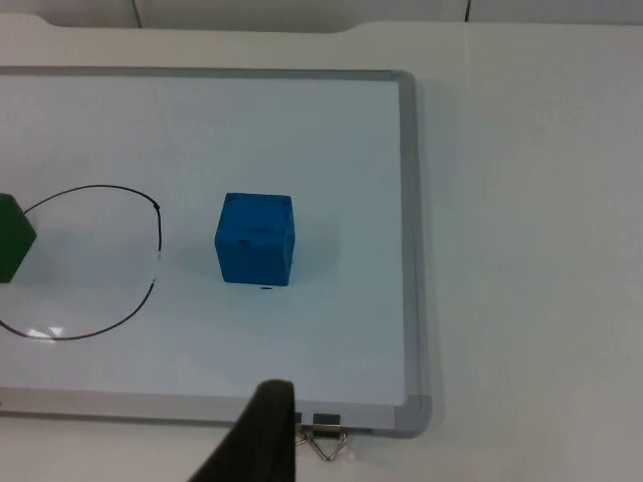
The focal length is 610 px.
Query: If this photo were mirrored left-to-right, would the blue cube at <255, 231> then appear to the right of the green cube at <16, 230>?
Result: No
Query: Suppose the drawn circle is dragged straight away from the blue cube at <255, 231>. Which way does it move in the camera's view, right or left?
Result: Left
